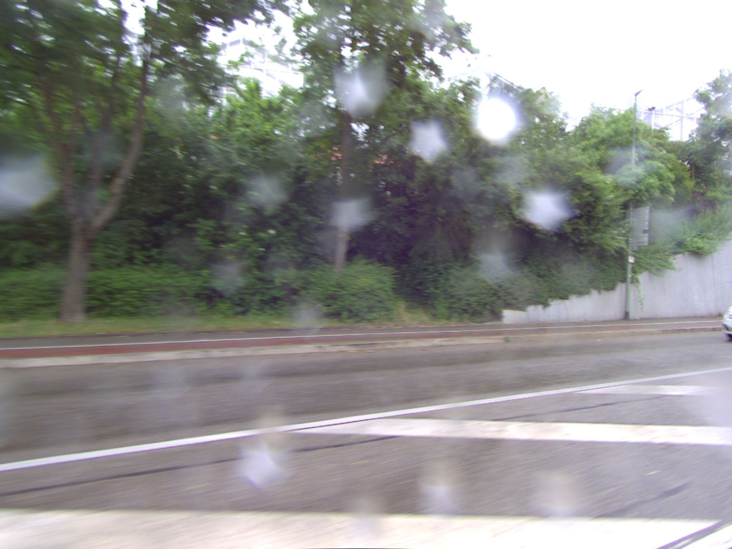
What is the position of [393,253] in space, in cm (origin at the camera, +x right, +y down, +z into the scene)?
(109, -79, 1796)

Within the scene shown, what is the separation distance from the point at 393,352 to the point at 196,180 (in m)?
8.86

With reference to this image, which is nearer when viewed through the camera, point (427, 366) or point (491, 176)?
point (491, 176)

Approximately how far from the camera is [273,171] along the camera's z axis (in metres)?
14.4

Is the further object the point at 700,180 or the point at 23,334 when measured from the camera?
the point at 700,180

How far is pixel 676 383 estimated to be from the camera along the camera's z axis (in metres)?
6.43

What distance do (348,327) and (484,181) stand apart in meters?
5.87

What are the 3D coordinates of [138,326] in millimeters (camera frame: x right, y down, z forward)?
(-5315, 1174, 10449)

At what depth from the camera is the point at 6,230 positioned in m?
12.4

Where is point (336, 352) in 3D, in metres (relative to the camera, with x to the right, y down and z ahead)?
(-0.56, 1.44, 8.67)

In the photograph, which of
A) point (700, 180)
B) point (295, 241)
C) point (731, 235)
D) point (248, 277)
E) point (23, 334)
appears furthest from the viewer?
point (700, 180)

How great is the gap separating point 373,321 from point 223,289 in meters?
4.63

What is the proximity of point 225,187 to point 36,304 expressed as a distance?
6.00 meters

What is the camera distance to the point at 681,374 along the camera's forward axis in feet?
23.3

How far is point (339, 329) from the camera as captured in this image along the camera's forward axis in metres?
11.1

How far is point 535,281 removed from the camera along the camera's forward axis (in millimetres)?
15269

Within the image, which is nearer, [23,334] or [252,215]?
[23,334]

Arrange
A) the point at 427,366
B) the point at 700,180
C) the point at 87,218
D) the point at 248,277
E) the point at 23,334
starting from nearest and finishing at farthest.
the point at 23,334, the point at 87,218, the point at 248,277, the point at 427,366, the point at 700,180

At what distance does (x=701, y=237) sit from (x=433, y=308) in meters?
13.5

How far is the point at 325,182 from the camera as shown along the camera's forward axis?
1691 cm

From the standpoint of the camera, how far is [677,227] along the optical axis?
2032 centimetres

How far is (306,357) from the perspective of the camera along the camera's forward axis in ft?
27.5

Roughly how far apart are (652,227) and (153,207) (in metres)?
21.1
